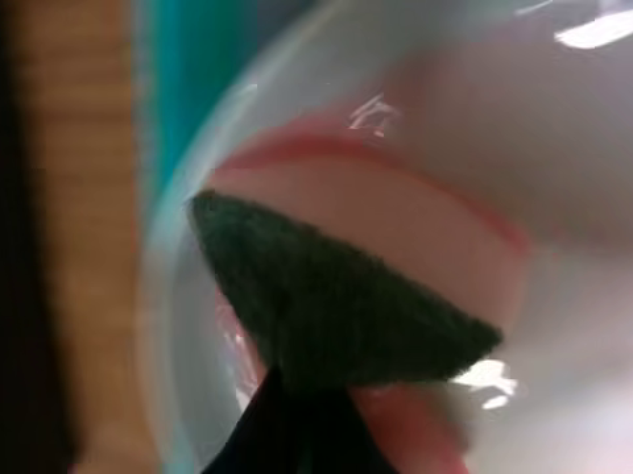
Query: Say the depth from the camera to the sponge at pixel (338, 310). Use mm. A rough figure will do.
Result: 82
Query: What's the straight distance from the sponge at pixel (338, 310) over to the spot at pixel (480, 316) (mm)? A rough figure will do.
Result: 31
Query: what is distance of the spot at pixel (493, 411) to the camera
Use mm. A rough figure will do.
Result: 101
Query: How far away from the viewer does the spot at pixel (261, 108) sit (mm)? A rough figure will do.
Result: 89
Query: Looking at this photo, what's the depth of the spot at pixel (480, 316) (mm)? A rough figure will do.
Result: 90
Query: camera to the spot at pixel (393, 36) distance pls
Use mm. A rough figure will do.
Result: 79
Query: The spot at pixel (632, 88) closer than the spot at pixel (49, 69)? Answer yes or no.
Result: Yes.
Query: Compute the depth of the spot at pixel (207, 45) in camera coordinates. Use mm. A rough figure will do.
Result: 89
